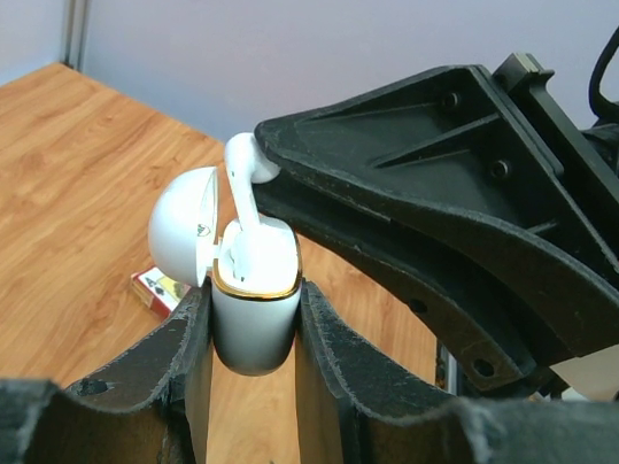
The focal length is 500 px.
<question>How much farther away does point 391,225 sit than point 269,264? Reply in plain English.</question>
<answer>Approximately 5.4 centimetres.</answer>
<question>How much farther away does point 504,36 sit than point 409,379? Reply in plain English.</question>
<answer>Approximately 60.5 centimetres.</answer>
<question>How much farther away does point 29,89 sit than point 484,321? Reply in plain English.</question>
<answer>Approximately 53.5 centimetres.</answer>
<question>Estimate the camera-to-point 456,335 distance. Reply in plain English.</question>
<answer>Looks like 18.1 centimetres.</answer>
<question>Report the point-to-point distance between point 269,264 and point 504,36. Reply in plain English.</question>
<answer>approx 68.5 centimetres</answer>
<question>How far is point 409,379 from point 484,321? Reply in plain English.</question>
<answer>approx 9.8 centimetres</answer>
